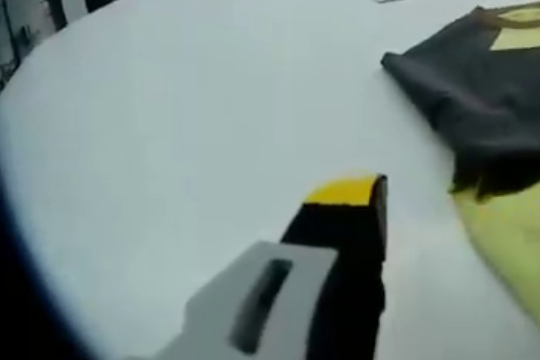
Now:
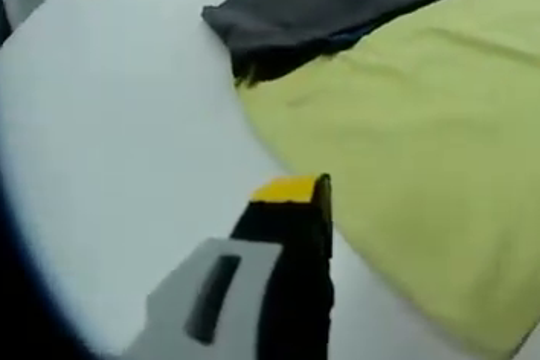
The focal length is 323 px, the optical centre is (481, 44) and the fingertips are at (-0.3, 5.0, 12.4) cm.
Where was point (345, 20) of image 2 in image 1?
out of view
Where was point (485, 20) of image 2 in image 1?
out of view
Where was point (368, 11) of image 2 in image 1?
out of view
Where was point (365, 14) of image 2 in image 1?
out of view
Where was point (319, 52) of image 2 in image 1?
out of view
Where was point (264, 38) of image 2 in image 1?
[504, 135]
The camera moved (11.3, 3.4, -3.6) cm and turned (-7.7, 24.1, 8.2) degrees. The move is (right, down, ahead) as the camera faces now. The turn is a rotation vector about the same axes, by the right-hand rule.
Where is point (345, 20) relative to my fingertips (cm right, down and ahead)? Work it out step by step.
Match in image 1: out of view, so can't triangulate
Depth ≈ 26.7 cm
Right of the camera ≈ -12.0 cm
Down from the camera ≈ -2.1 cm
Offset = (right, down, depth) - fingertips = (-12.0, -2.1, 26.7) - (-0.3, 5.0, 12.4) = (-11.7, -7.1, 14.3) cm
If I closed now, would that point be between the fingertips? no
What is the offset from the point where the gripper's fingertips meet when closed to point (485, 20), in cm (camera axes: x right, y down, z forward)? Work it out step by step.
Match in image 1: out of view, so can't triangulate
Depth ≈ 30.6 cm
Right of the camera = (x - centre x) * depth / focal length = (485 - 481) * 30.6 / 323 = 0.4 cm
Down from the camera = (y - centre y) * depth / focal length = (20 - 44) * 30.6 / 323 = -2.3 cm
Offset = (right, down, depth) - fingertips = (0.4, -2.3, 30.6) - (-0.3, 5.0, 12.4) = (0.7, -7.3, 18.2) cm
If I closed now, would that point be between the fingertips? no
